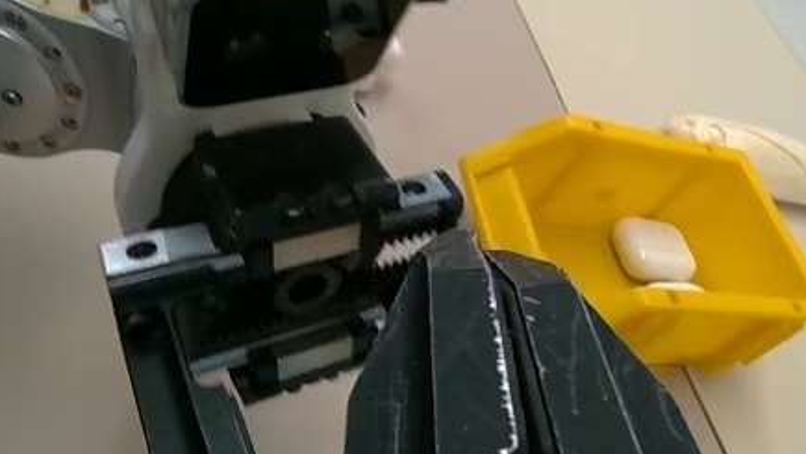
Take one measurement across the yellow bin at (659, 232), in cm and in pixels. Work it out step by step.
Actual span ≈ 17.2 cm
Edges: (519, 132), (795, 331)
Span in the image = √((795 − 519)² + (331 − 132)²) = 340 px
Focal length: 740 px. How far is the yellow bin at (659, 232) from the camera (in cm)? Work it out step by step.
Distance = focal length × actual span / span in the image = 740 × 17.2 / 340 = 37.4 cm
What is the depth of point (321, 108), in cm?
15.8
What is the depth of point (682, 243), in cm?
44.5
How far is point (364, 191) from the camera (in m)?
0.143
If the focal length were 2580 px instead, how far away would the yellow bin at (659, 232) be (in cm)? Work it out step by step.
Distance = focal length × actual span / span in the image = 2580 × 17.2 / 340 = 130.5 cm
